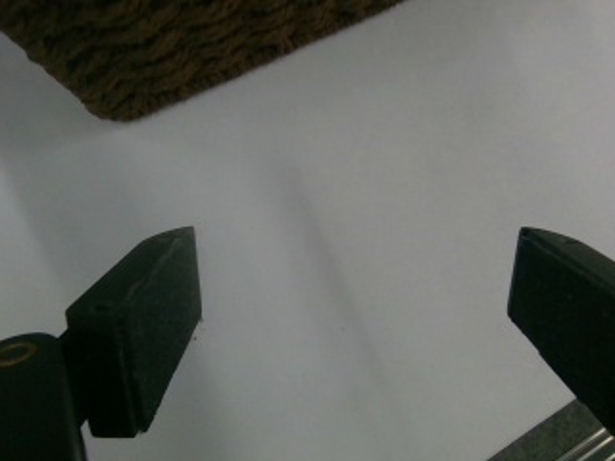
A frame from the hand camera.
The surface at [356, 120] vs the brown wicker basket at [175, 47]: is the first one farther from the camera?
Yes
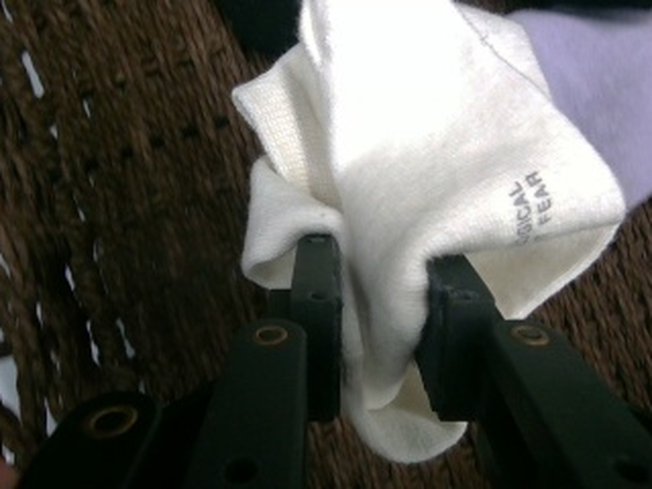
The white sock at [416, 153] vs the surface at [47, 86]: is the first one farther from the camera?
No
